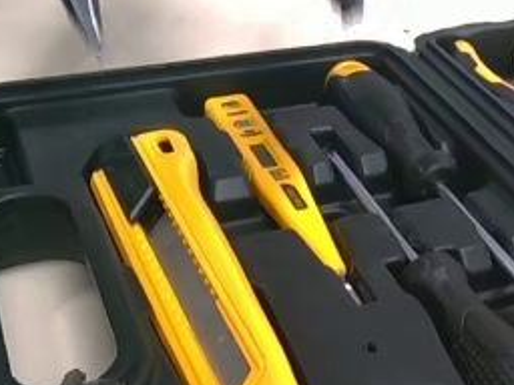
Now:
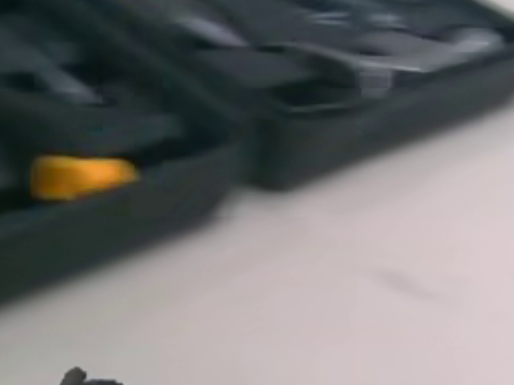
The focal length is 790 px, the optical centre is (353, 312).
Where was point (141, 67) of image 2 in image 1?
out of view
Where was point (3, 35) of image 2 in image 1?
[465, 219]
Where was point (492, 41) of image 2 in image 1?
out of view
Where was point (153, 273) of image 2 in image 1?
out of view
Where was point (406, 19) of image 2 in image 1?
out of view
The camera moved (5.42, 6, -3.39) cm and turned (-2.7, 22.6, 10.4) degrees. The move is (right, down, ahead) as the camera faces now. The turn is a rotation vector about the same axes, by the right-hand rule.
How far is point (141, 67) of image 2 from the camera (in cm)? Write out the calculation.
In image 1: out of view, so can't triangulate
Depth: about 26.8 cm
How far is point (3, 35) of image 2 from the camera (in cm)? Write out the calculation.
In image 1: (465, 219)
Lens distortion: small
Corrected for the turn = (465, 219) rotated by (2.7, -22.6, -10.4) degrees = (126, 187)
Shift in y = 187 - 35 = 152 px
Pixels from centre = 187 - 312 = -125 px
Depth = (focal length * move down - pixels from centre * move ahead) / shift = (790 * 6 - (-125) * (-3.39)) / 152 = (4740 - 423.75) / 152 = 4316.25 / 152 = 28.4 cm
